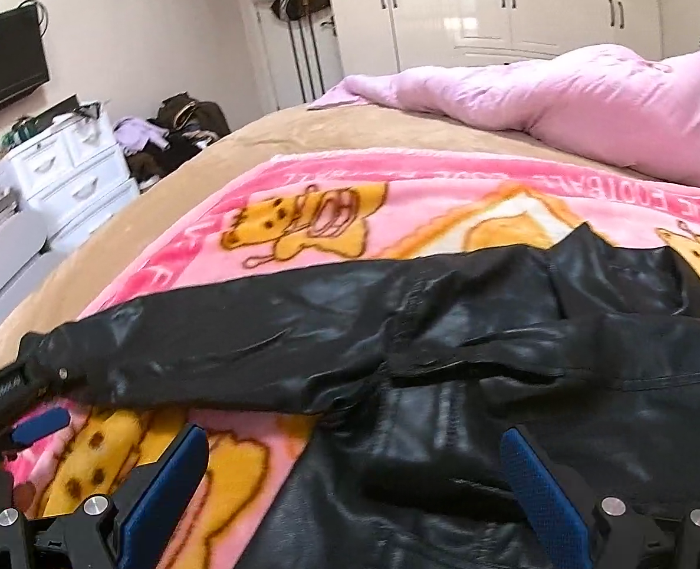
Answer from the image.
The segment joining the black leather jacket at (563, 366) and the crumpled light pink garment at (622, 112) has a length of 68.0 cm.
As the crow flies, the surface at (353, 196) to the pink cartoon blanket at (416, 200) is 8.4 cm.
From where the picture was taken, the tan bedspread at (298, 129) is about 107.7 cm away.
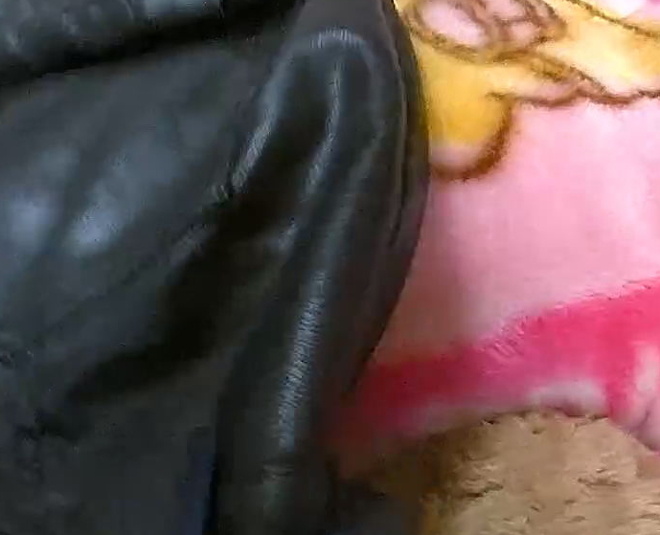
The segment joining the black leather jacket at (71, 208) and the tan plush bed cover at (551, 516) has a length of 15.4 cm.
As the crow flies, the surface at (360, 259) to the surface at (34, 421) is 8.6 cm.
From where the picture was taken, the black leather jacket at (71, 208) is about 16.3 cm away.
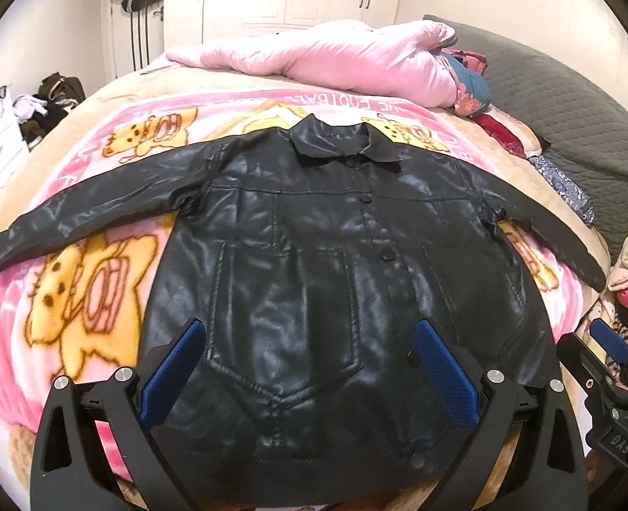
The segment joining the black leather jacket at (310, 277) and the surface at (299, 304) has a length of 3.0 cm.
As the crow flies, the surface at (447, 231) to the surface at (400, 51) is 76.1 cm.
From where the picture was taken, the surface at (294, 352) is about 19.5 cm away.
